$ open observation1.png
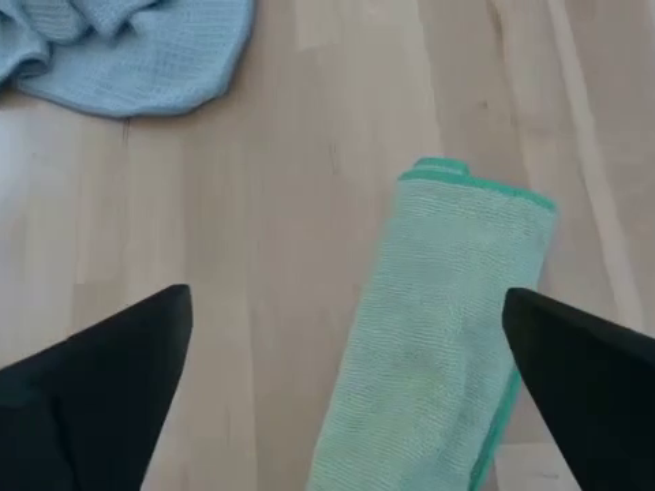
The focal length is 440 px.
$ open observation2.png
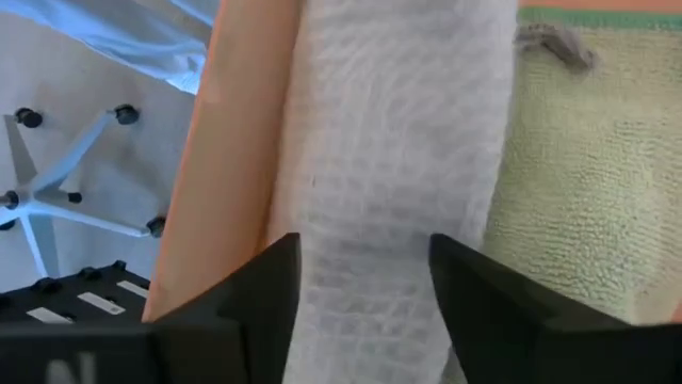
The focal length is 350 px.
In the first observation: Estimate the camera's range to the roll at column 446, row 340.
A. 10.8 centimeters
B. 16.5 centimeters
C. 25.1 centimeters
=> C. 25.1 centimeters
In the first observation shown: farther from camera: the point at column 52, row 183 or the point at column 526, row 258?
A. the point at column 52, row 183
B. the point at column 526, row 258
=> A. the point at column 52, row 183
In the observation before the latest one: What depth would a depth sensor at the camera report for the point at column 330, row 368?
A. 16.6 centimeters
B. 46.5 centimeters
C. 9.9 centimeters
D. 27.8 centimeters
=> D. 27.8 centimeters
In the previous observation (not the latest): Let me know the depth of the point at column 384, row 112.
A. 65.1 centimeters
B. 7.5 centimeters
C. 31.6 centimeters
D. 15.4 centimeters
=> C. 31.6 centimeters
